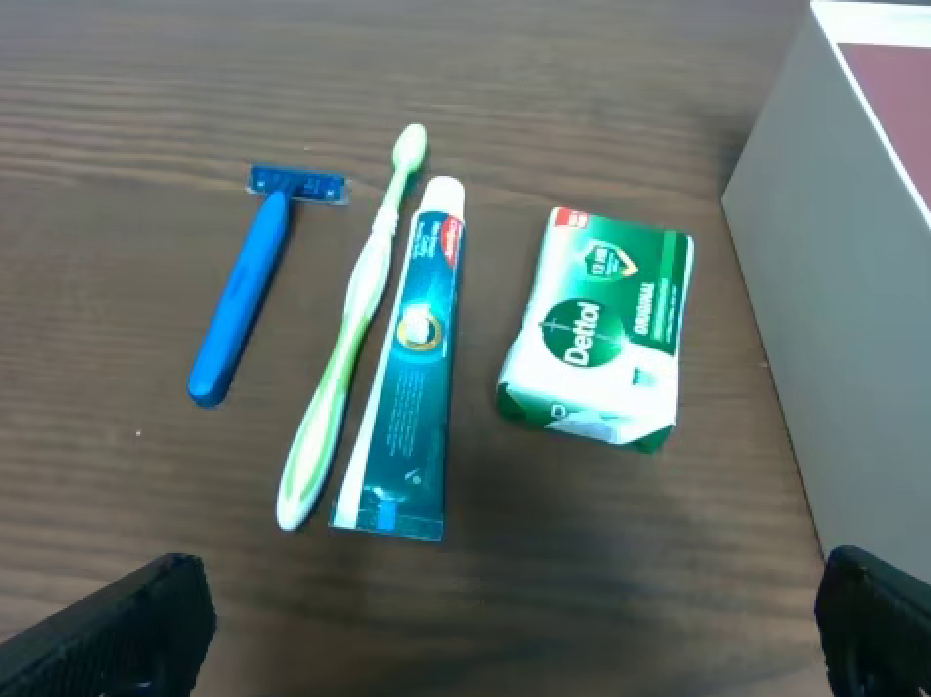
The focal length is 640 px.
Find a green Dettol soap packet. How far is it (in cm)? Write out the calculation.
Position in the image: (588, 378)
Endpoints: (526, 311), (679, 345)
Apparent size = √((679 − 526)² + (345 − 311)²) = 157 px
Physical size ≈ 5.1 cm
Distance from the camera = focal length × physical size / apparent size = 640 × 5.1 / 157 = 20.8 cm
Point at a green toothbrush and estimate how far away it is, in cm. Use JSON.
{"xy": [311, 453], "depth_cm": 20.4}
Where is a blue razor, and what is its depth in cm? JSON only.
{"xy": [285, 184], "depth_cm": 27.4}
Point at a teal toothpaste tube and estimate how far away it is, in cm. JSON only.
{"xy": [390, 504], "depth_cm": 19.7}
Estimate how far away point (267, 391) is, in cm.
22.5
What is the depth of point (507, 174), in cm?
29.8
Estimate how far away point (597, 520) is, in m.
0.207
